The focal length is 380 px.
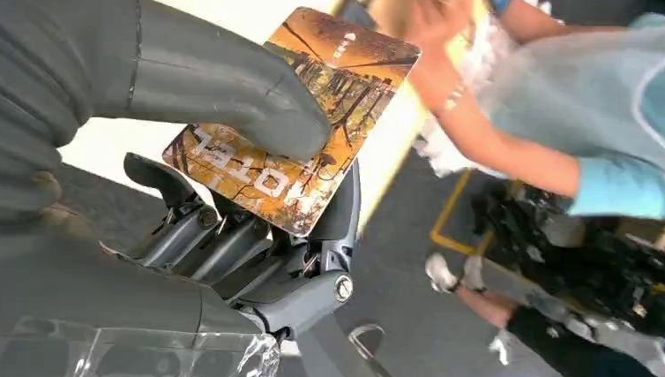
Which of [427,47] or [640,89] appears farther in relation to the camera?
[640,89]

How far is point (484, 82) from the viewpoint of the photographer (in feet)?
2.63

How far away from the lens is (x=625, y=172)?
0.65m

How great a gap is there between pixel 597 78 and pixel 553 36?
0.15 m

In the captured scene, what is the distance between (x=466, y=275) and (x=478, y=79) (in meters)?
1.45

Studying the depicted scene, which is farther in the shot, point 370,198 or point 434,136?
point 434,136

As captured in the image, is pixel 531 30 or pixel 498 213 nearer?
pixel 531 30

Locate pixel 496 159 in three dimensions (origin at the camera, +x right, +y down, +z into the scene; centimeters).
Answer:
(26.0, -4.6, 61.6)

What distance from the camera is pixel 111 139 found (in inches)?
13.44

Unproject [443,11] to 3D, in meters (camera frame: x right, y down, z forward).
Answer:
(0.118, -0.189, 0.416)

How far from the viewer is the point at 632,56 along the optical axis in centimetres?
66.9

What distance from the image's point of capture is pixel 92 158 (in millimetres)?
336

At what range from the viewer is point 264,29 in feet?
1.28

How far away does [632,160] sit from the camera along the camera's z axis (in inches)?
25.99

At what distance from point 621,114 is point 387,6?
481mm

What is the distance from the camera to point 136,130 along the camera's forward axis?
13.81 inches

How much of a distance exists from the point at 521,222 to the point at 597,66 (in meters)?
1.23

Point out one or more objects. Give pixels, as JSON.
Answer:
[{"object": "card", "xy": [358, 109]}]
